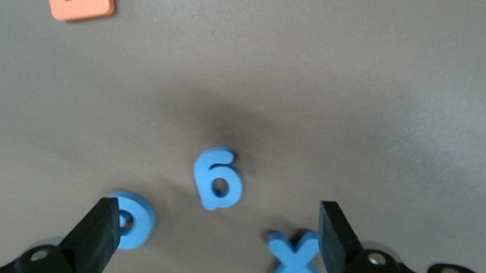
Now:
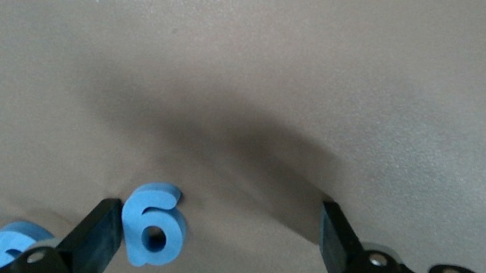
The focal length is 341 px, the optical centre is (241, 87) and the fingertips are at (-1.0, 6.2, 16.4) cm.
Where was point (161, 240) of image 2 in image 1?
[226, 188]
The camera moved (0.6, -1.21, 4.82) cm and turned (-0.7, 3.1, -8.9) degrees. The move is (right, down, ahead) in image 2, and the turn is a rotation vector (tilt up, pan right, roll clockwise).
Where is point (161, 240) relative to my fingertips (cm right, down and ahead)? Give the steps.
In image 1: (226, 188)
Lens distortion: small
Corrected for the turn = (226, 188) rotated by (0.7, -3.1, 8.9) degrees = (192, 179)
Shift in y = 179 - 240 = -61 px
Pixels from centre = 179 - 87 = 92 px
Depth = (focal length * move down - pixels from centre * move ahead) / shift = (341 * (-1.21) - 92 * 4.82) / (-61) = (-412.61 - 443.44) / (-61) = -856.05 / (-61) = 14.0 cm
Right of the camera = (x - centre x) * depth / focal length = (161 - 241) * 14.0 / 341 = -3.3 cm
Down from the camera = (y - centre y) * depth / focal length = (240 - 87) * 14.0 / 341 = 6.3 cm
From the fingertips = (right, down, depth) - fingertips = (-3.3, 6.3, 14.0) - (-1.0, 6.2, 16.4) = (-2.3, 0.1, -2.4) cm
Between the fingers? maybe
